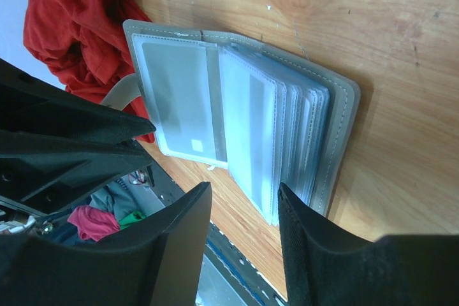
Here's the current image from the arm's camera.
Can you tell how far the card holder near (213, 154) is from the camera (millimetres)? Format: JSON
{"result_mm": 206}
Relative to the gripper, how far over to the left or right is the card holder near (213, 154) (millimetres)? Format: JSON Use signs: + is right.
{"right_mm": -24}
